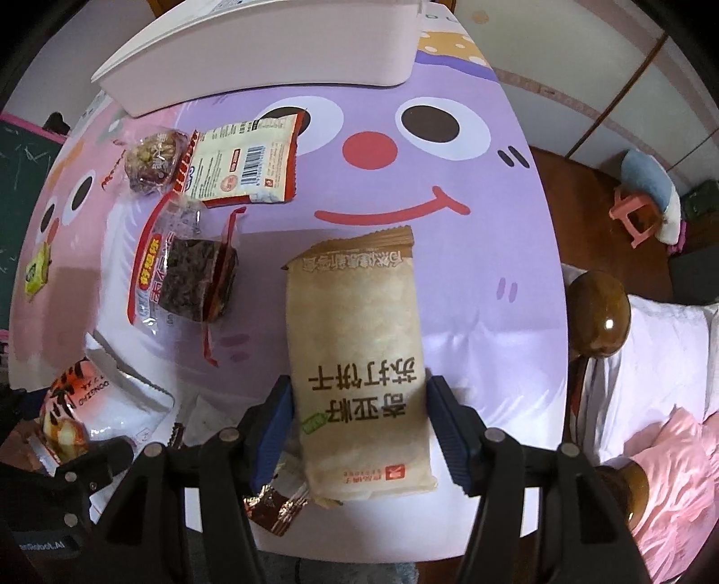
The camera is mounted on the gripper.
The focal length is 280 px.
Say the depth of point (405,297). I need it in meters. 0.118 metres.
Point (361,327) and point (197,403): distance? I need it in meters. 0.088 metres.
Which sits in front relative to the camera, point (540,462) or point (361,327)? Point (540,462).
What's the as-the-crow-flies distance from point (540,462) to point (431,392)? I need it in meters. 0.054 metres.
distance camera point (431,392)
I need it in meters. 0.107 metres.
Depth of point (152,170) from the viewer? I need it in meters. 0.126 metres.
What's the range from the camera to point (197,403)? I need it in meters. 0.112 metres.
